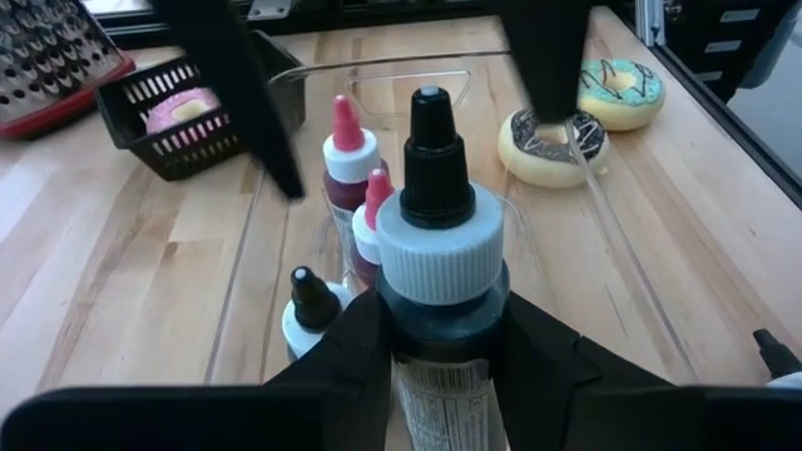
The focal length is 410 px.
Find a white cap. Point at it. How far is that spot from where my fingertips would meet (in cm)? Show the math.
Where the fingertips would meet: pixel (442, 300), depth ~ 11.0 cm
White cap: pixel (441, 263), depth ~ 7.7 cm
Ahead = object depth - fingertip depth = 7.7 - 11.0 = -3.3 cm
Right of the fingertips ~ -0.3 cm
Down from the fingertips ~ -1.3 cm
Straight-line distance = sqrt(ahead**2 + right**2 + down**2) = sqrt((-3.3)**2 + (-0.3)**2 + (-1.3)**2) = 3.6 cm
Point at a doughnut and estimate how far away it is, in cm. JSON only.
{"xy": [622, 89], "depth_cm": 33.6}
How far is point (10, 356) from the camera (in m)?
0.245
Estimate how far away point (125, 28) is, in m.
0.503
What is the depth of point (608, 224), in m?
0.282
